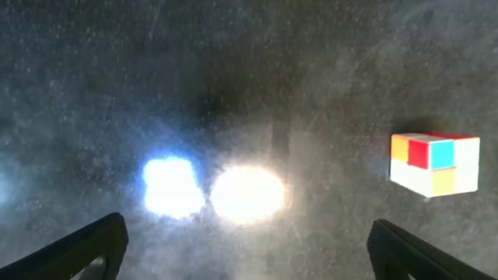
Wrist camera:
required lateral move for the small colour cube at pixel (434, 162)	right
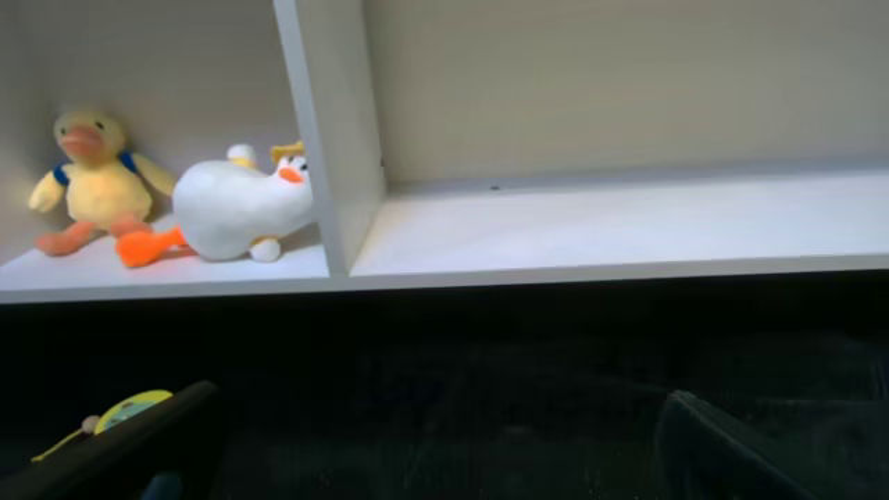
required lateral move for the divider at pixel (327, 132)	left
